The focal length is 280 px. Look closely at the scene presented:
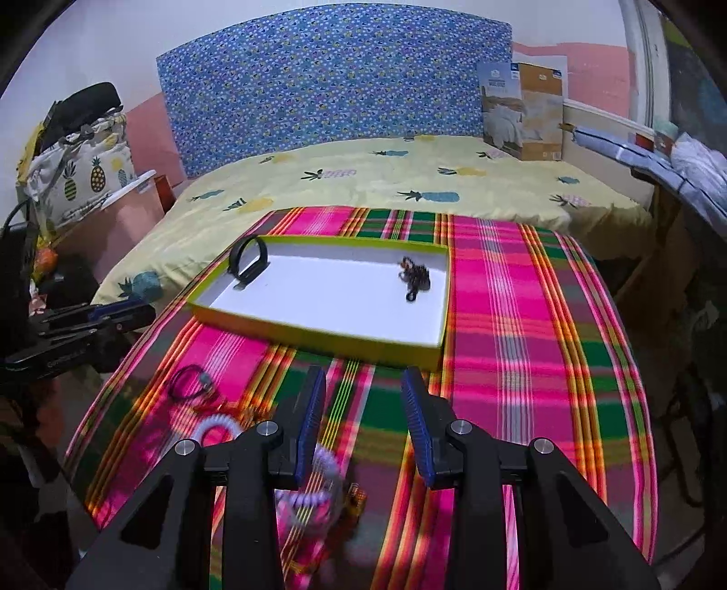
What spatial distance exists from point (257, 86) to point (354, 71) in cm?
49.6

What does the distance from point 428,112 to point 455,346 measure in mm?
1488

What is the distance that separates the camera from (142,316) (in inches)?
6.99

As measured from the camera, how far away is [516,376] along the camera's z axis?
210 millimetres

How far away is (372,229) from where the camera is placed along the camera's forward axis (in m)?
0.420

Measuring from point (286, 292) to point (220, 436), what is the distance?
0.182 m

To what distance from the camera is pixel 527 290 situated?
28.9 cm

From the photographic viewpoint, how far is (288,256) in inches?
15.03

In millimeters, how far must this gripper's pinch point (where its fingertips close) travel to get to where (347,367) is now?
113

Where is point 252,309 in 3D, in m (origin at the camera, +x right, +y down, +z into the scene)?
(-0.126, 0.005, 0.305)

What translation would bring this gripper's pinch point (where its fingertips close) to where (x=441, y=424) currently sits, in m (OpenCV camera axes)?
(0.024, 0.001, -0.050)

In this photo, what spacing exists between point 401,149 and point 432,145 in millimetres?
164

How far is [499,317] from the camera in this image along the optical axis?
10.42 inches

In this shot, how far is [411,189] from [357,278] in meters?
0.547

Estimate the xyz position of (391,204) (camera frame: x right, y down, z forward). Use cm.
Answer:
(7.4, -24.8, 65.8)

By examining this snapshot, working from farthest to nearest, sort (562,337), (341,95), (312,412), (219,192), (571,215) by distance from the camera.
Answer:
(341,95)
(219,192)
(571,215)
(562,337)
(312,412)

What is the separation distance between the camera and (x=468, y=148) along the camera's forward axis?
1.178 meters

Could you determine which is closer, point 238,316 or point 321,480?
point 321,480

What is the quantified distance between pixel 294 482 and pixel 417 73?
1639 millimetres

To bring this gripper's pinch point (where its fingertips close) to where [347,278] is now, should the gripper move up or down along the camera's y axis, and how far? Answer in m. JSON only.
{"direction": "up", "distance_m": 0.067}

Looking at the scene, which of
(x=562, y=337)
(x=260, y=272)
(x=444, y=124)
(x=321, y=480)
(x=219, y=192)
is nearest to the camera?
(x=321, y=480)

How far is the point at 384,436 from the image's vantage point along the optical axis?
0.190 m

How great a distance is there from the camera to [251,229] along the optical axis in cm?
47.2

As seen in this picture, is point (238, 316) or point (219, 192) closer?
point (238, 316)

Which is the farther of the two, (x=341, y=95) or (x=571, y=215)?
(x=341, y=95)

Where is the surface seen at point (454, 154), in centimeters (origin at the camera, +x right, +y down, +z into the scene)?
(41.3, -67.2, 107.7)

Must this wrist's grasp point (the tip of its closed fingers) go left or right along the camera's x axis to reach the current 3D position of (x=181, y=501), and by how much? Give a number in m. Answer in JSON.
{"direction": "left", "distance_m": 0.044}
